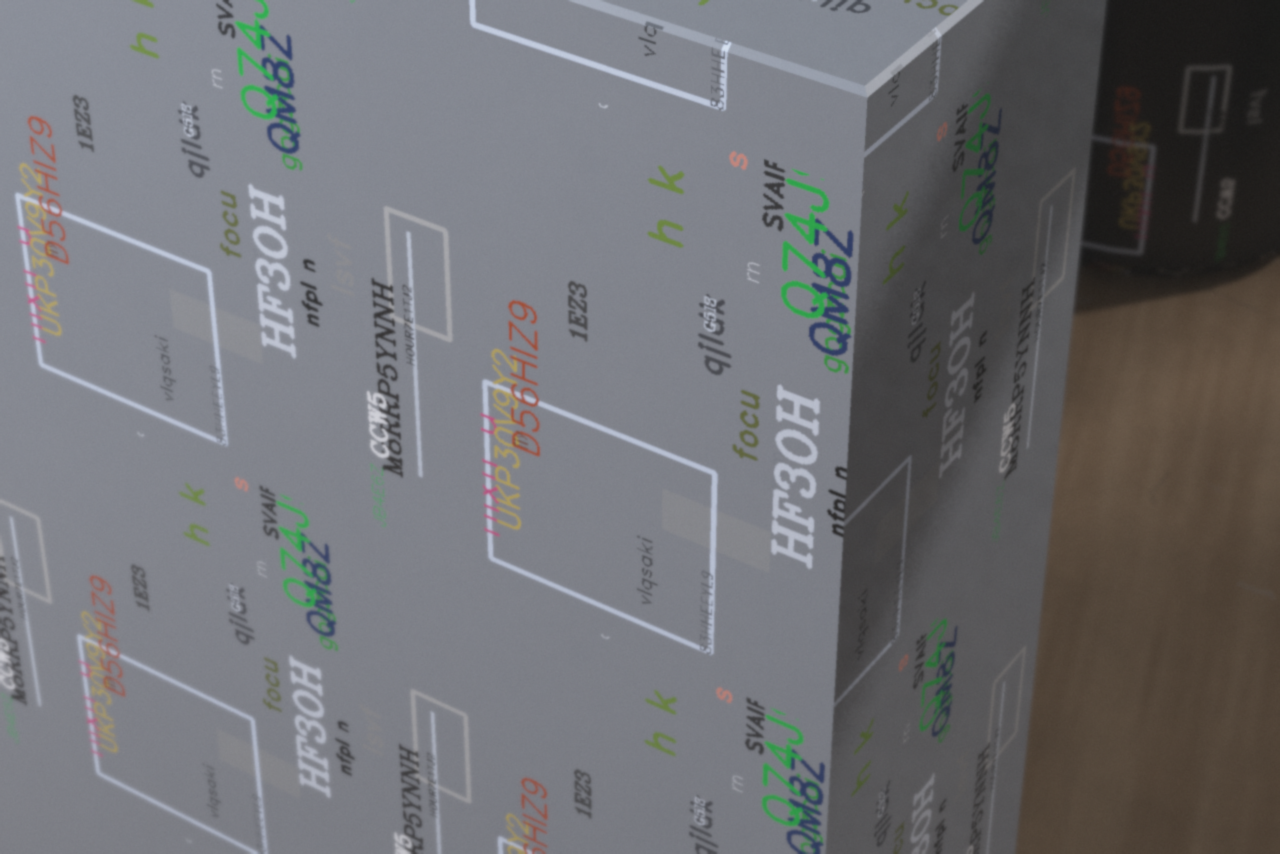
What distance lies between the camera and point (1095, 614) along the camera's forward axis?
57.3 cm

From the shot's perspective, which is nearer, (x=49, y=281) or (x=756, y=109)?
(x=756, y=109)

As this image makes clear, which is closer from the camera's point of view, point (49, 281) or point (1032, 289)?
point (1032, 289)

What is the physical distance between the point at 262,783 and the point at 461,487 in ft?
0.27

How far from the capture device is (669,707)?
389 millimetres

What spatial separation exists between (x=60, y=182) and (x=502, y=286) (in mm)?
74

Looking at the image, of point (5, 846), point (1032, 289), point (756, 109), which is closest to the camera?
point (756, 109)

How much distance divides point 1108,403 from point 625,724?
0.26m

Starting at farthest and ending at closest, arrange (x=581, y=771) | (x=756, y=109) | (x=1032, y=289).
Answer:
(x=581, y=771)
(x=1032, y=289)
(x=756, y=109)

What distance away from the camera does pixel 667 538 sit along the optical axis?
37.3 centimetres

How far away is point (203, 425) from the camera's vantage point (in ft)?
1.36

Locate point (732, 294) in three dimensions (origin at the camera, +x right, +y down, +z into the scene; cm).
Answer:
(1.1, -1.5, 34.6)

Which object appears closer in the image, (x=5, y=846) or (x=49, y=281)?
(x=49, y=281)

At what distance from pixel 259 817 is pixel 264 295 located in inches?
3.92

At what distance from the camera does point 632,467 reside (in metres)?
0.37

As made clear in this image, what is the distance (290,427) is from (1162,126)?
288 mm

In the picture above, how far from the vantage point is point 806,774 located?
0.38 metres

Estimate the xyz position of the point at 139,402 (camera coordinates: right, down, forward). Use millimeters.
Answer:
(-70, -3, 421)

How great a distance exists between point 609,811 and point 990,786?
6.1 cm

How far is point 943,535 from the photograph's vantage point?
384 mm

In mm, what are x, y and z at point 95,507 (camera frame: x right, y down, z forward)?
(-80, 12, 440)

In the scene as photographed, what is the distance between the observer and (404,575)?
40.7 cm

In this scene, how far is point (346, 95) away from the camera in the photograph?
366mm
